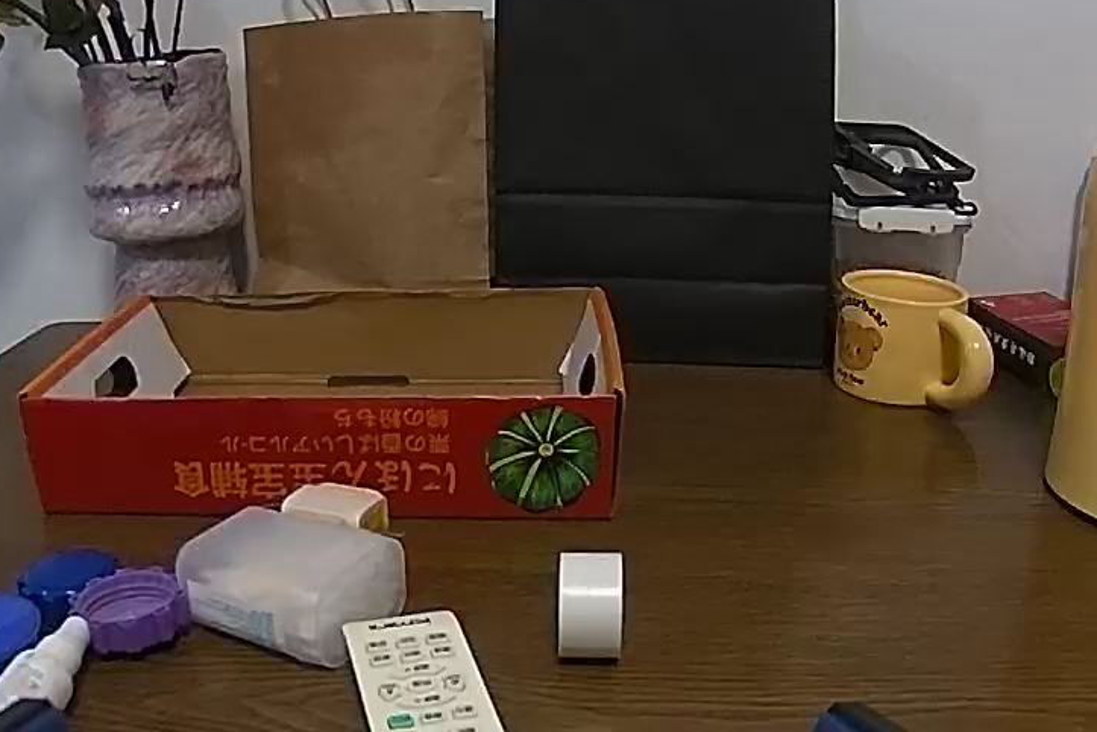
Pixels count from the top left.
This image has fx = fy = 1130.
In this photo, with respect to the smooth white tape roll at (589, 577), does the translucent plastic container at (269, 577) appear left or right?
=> Left.
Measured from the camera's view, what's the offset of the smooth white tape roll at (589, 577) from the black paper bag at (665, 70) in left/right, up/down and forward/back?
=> Left 0.101 m, down 0.324 m and back 0.326 m.
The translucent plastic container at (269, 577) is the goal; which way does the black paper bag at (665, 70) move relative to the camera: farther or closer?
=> Closer.
